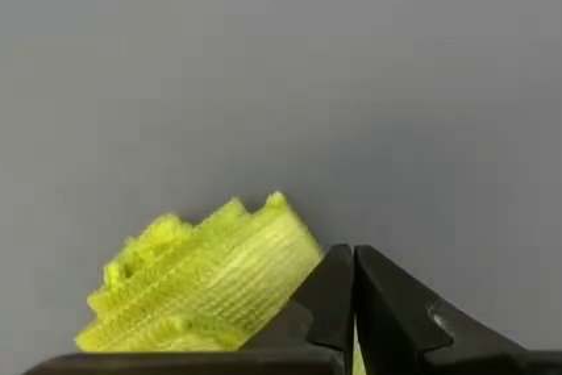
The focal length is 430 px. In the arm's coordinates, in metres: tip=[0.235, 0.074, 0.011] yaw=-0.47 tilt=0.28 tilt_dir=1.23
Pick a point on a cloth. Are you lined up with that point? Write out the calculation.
Cloth: pixel (200, 280)
Going straight down, the gripper lands at: (346, 244)
Gap right in the image ≈ -0.041 m
Gap up in the image ≈ -0.006 m
Image right, in the arm's axes = (cos(yaw), sin(yaw)) = (cos(-0.47), sin(-0.47)) = (0.892, -0.453)
Image up, in the arm's axes = (-sin(yaw), cos(yaw)) = (0.453, 0.892)
Move = gap right · image right + gap up · image up = -0.041 · (0.892, -0.453) + (-0.006) · (0.453, 0.892) = (-0.039, 0.013) m
New position = tip + move = (0.235, 0.074) + (-0.039, 0.013) = (0.196, 0.087) m
Length of the move = √((-0.039)² + 0.013²) = 0.041 m
Lined up (within 0.02 m)? 0.041 ≥ 0.02, so no
